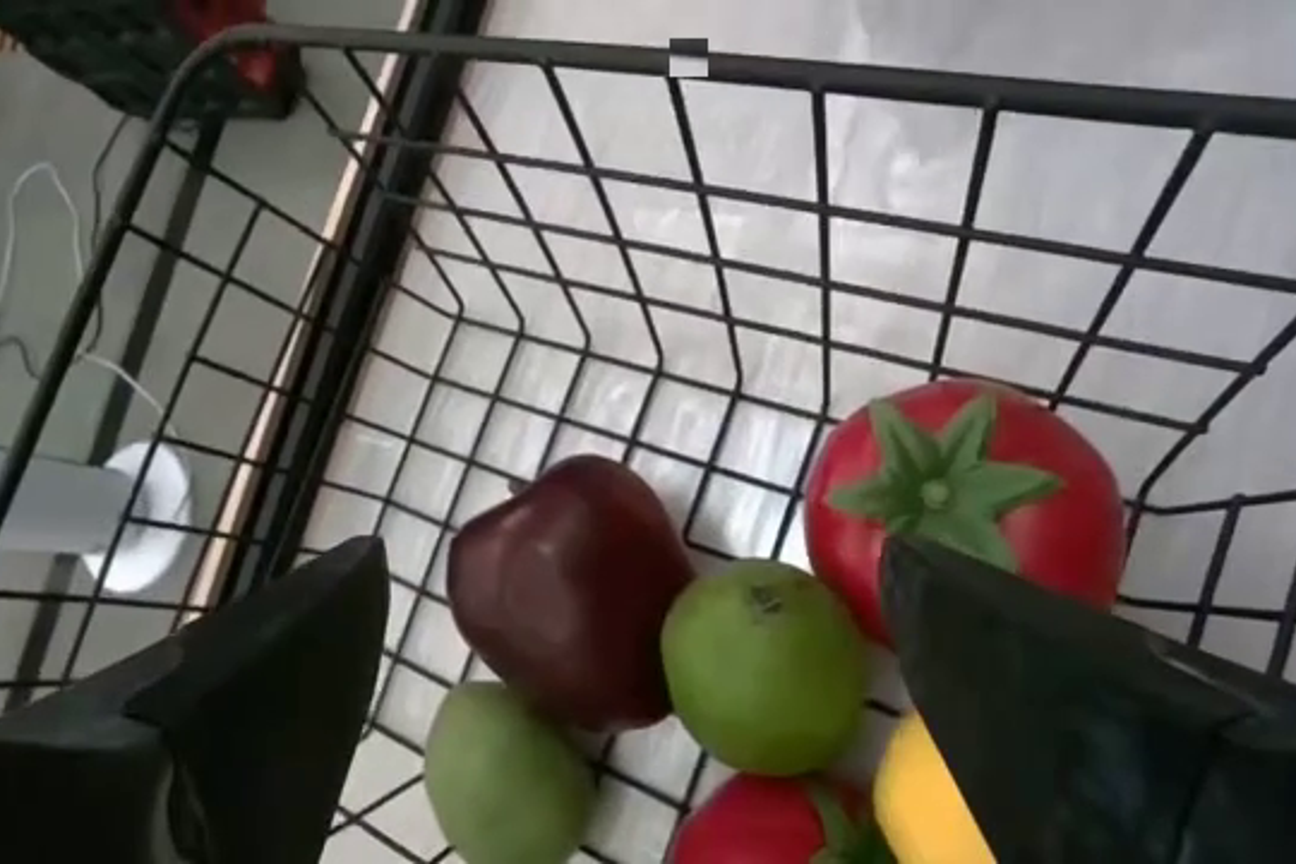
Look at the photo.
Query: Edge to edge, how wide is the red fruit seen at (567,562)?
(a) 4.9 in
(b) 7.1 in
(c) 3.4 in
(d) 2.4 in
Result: (d) 2.4 in
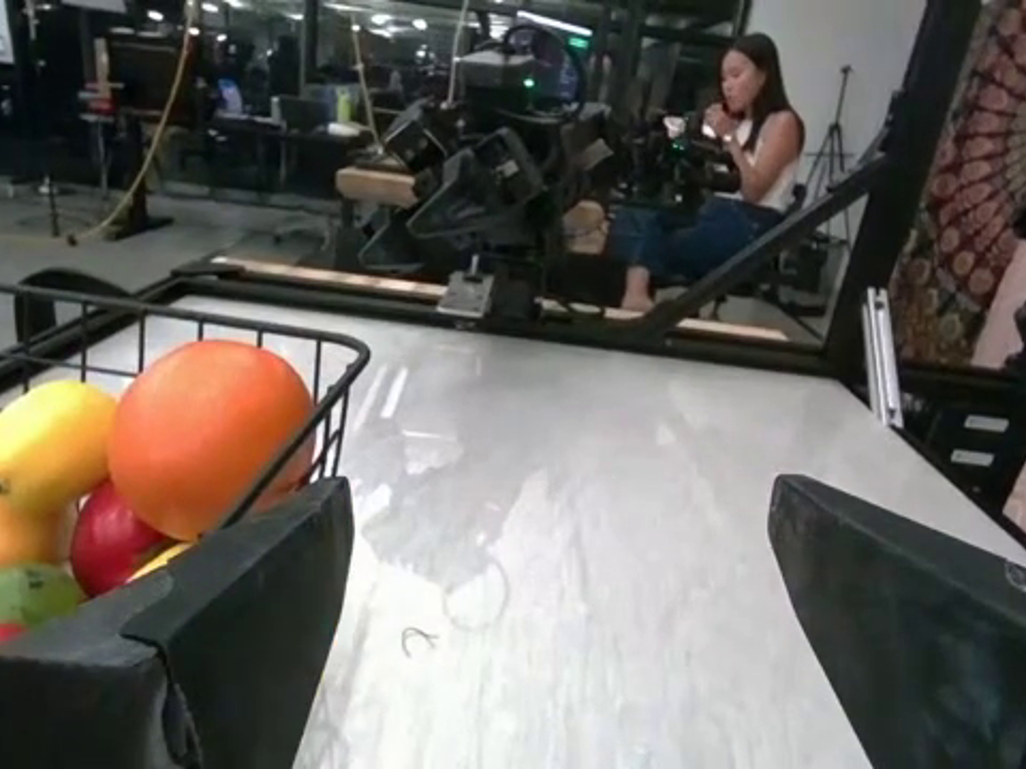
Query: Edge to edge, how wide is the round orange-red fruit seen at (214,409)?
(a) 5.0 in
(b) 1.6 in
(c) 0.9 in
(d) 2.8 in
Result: (d) 2.8 in
